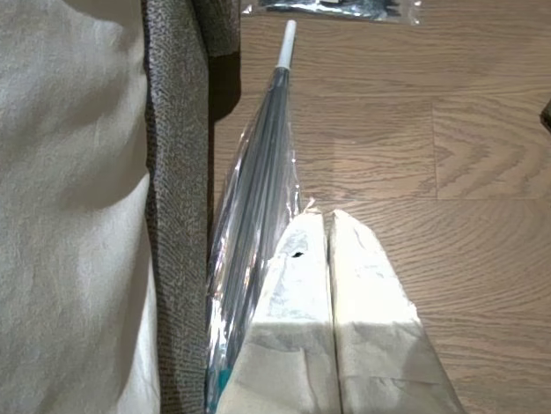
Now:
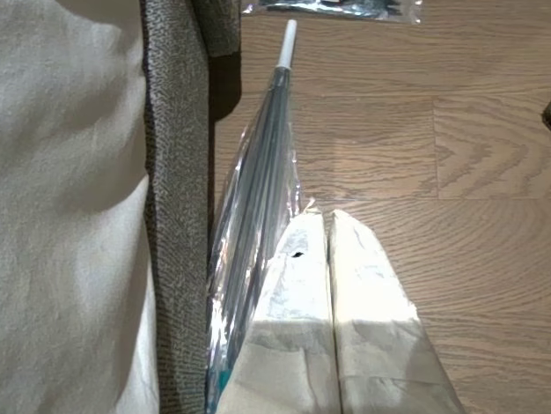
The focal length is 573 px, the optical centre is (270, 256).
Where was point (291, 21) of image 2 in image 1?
[291, 22]
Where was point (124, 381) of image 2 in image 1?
[125, 378]
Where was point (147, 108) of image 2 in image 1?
[148, 106]
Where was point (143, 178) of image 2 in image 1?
[144, 176]
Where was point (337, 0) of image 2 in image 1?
[336, 1]
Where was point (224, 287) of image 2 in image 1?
[224, 286]
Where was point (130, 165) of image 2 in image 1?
[132, 162]
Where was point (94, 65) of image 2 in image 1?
[97, 62]
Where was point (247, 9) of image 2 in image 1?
[247, 9]
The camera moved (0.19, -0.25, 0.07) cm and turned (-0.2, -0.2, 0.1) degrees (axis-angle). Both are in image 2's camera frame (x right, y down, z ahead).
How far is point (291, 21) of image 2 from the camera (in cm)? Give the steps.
Match in image 1: (291, 22)
Lens distortion: small
Corrected for the turn = (291, 22) rotated by (0.2, 0.2, -0.1) degrees = (293, 20)
Shift in x = 293 − 291 = 2 px, too small to triangulate
Estimated depth ≈ 63.4 cm
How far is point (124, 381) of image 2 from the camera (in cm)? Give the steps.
Match in image 1: (125, 378)
Lens distortion: small
Corrected for the turn = (125, 378) rotated by (0.2, 0.2, -0.1) degrees = (127, 376)
Shift in y = 376 − 381 = -5 px, too small to triangulate
Estimated depth ≈ 27.7 cm
